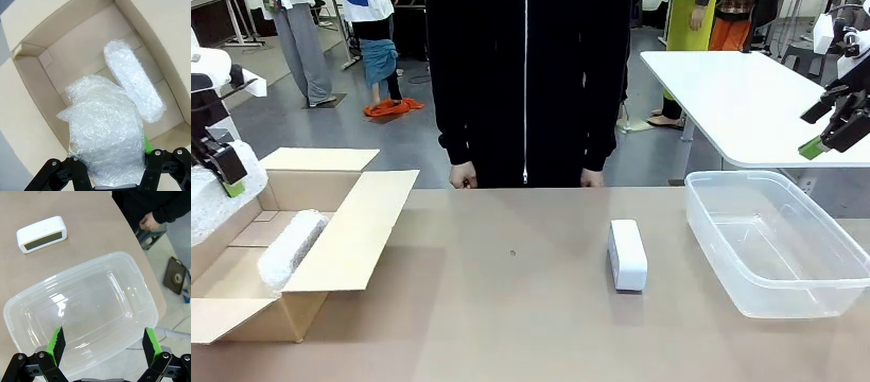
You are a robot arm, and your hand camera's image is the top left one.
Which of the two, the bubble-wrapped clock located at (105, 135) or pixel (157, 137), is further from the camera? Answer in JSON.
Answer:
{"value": "pixel (157, 137)"}
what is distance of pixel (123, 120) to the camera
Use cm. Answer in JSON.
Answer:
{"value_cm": 10.3}
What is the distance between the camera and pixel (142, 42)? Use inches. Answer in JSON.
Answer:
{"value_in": 11.8}
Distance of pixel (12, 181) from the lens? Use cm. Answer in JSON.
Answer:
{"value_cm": 187.5}
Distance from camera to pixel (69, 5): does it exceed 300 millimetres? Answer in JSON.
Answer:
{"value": false}
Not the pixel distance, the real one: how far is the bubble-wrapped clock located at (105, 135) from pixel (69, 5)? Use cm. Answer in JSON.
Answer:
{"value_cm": 24.3}
